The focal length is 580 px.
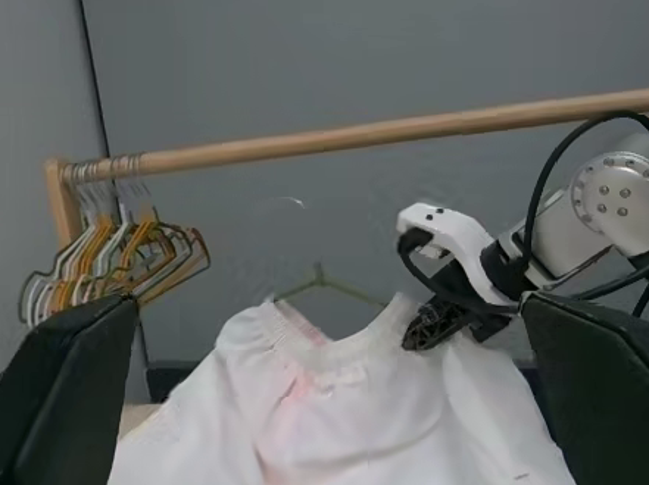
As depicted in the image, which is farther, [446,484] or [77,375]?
[446,484]

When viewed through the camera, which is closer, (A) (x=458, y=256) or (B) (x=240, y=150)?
(A) (x=458, y=256)

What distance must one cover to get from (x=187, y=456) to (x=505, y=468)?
0.241 meters

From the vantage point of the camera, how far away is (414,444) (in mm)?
451

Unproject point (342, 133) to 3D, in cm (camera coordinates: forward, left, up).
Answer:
(65.7, -1.8, 12.1)

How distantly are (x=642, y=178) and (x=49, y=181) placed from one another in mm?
634

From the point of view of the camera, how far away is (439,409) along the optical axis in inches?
18.29

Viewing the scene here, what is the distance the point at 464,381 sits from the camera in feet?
1.514

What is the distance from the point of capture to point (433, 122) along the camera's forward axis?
0.600 meters

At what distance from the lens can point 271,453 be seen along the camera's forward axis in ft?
1.485

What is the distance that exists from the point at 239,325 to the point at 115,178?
0.917ft

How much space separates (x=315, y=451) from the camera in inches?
17.55

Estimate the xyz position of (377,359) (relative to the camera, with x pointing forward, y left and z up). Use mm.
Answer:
(496, -45, -101)

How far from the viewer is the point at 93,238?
691 mm

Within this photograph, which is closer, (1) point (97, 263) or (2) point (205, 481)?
(2) point (205, 481)

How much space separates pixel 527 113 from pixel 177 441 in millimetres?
443

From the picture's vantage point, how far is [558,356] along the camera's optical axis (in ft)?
0.319

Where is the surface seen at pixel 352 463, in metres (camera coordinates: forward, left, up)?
(0.442, -0.022, -0.173)

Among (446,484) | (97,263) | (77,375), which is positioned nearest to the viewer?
(77,375)

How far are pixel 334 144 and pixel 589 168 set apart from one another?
12.88 inches

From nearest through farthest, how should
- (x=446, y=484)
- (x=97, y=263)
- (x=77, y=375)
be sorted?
(x=77, y=375) → (x=446, y=484) → (x=97, y=263)

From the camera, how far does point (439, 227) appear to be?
0.456 m

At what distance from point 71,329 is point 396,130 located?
1.858 ft
